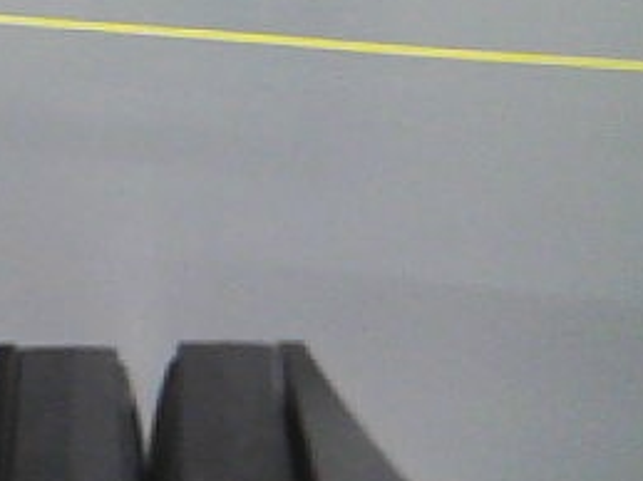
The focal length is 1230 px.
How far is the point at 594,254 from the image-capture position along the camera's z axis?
1.958m

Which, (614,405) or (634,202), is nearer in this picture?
(614,405)

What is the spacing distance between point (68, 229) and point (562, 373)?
771 millimetres

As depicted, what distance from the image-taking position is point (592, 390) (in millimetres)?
1669

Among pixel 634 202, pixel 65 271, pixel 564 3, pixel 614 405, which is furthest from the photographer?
pixel 564 3

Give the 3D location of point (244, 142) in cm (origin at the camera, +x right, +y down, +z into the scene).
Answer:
(-13.8, -17.7, 224.3)

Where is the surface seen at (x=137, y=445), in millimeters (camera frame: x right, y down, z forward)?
(-16, 18, 108)

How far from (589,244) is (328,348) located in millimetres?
505

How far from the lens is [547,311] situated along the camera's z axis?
1.818 meters

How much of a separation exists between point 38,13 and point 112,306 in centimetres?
126.1

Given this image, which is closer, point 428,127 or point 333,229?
point 333,229

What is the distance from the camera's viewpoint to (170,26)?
2.743m

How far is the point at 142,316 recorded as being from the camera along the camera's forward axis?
68.72 inches

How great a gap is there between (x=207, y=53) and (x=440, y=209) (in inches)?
31.06

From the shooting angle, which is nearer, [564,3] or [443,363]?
[443,363]

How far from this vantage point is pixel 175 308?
1.768 metres

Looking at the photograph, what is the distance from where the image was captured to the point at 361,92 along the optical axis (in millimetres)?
2450

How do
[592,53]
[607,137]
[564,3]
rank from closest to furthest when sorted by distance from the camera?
[607,137] → [592,53] → [564,3]

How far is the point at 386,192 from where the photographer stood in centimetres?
209.9

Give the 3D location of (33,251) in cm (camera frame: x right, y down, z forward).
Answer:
(-44.2, 2.1, 187.8)

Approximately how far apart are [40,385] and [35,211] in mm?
1926

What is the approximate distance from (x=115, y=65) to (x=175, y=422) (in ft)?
8.164

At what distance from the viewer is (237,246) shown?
1924 mm
